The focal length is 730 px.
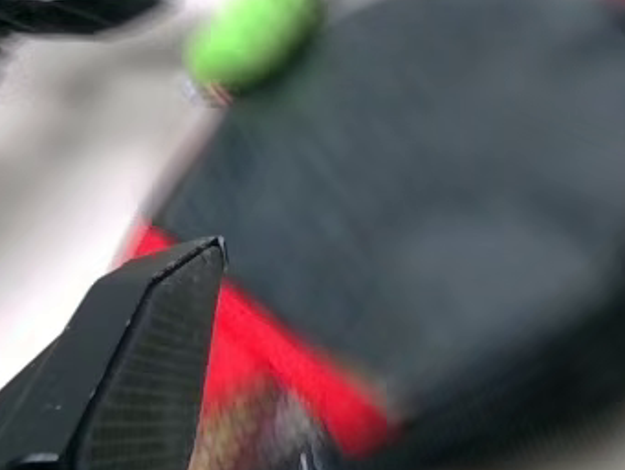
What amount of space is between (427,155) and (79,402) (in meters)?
0.161

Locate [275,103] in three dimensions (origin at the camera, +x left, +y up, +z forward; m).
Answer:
(0.013, 0.047, 0.253)

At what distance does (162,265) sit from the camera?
0.087m

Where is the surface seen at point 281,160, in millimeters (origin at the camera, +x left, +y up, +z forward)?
(10, 25, 237)

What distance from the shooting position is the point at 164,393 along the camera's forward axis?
8.1 cm

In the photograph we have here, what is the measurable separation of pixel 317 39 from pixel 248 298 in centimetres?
10.6

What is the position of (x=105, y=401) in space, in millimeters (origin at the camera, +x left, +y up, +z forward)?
(19, -15, 67)

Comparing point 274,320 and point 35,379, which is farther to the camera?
point 274,320

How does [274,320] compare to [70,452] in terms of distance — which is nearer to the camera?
[70,452]

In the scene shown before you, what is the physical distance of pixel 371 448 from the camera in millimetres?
173

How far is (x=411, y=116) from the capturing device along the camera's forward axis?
0.223m

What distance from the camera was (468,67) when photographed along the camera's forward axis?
22.3 centimetres

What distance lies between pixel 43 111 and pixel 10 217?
0.063 meters

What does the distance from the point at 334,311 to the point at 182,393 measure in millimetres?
111

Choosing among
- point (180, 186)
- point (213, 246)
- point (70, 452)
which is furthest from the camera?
point (180, 186)

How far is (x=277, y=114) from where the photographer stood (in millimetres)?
250

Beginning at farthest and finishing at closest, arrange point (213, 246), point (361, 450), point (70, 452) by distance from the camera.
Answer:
point (361, 450) → point (213, 246) → point (70, 452)

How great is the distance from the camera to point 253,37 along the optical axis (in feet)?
0.826

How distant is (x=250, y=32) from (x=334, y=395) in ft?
0.442

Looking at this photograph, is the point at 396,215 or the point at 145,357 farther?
the point at 396,215

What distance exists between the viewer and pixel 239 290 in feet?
0.703

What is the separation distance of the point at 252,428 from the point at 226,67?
127mm

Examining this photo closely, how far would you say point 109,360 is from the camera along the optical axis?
0.069m
